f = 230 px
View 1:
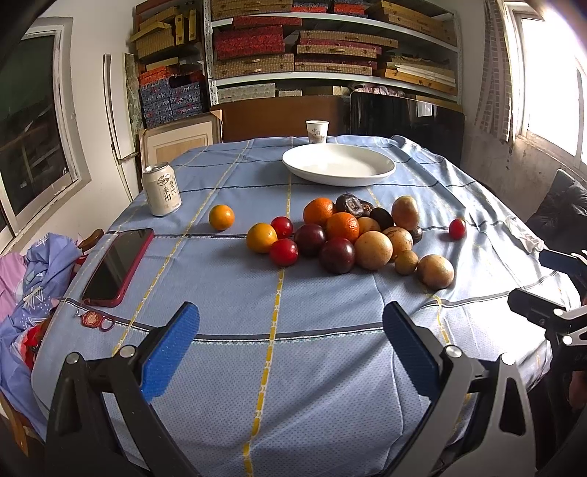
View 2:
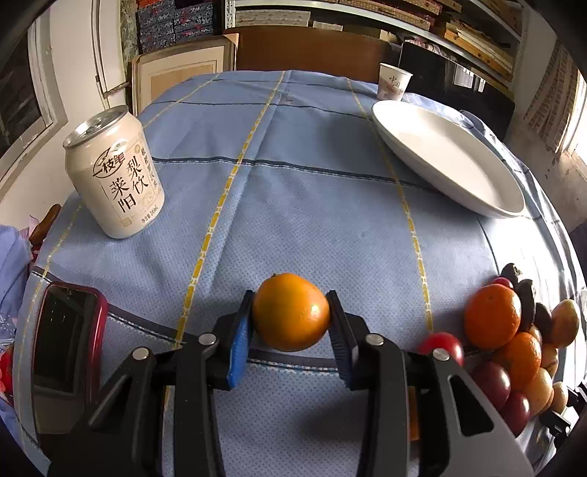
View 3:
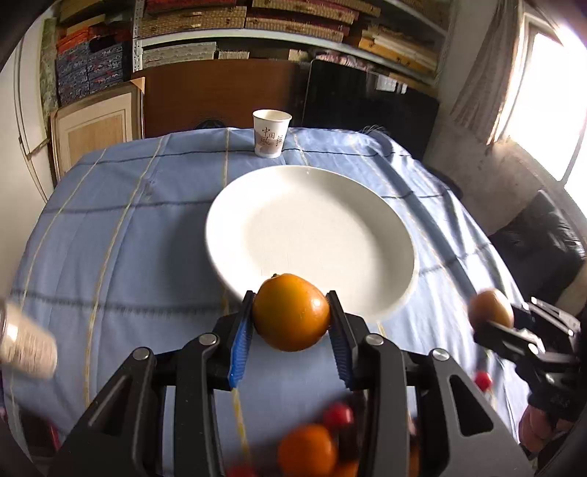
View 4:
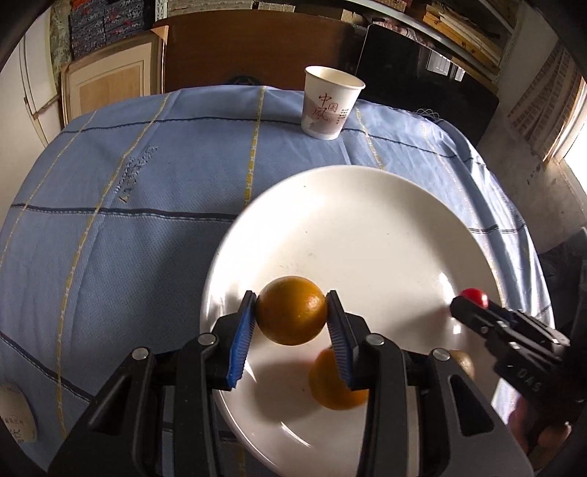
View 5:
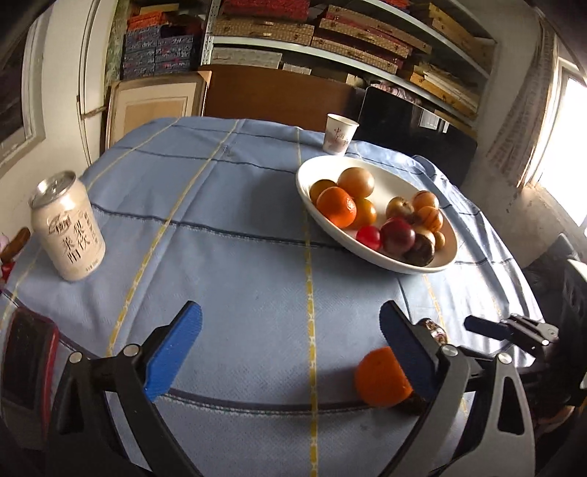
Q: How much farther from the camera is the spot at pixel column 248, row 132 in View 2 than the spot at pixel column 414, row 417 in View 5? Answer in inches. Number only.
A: 5
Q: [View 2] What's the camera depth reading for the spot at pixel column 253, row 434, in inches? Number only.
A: 3
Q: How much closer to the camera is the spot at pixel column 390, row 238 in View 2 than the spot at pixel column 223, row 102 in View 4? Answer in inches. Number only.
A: 5
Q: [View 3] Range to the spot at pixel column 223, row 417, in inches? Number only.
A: 6
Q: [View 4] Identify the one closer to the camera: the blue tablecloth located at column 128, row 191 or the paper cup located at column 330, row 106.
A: blue tablecloth
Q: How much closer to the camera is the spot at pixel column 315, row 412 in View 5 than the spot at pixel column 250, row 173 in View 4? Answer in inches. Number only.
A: 3
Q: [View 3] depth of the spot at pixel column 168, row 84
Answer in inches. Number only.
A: 32
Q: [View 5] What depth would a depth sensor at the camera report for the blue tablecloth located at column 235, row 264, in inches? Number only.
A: 8
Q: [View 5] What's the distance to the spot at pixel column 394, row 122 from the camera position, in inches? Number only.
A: 43
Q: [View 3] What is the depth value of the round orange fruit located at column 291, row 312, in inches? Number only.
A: 4
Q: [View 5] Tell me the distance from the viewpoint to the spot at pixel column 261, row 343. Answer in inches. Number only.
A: 6
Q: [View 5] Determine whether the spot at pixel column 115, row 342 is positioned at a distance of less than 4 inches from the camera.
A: No.
